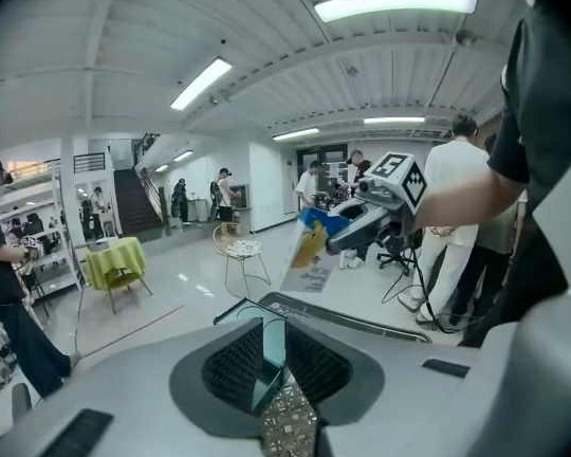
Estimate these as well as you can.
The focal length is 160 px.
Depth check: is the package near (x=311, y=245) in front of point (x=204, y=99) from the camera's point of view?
Yes

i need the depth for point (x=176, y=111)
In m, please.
2.4m

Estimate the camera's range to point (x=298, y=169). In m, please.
5.9m

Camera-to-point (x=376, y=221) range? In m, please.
0.2m

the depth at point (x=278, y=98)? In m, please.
2.6m

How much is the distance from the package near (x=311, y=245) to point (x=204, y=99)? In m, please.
3.5m

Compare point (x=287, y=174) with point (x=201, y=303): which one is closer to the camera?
Point (x=201, y=303)

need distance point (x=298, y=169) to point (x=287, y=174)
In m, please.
0.8m

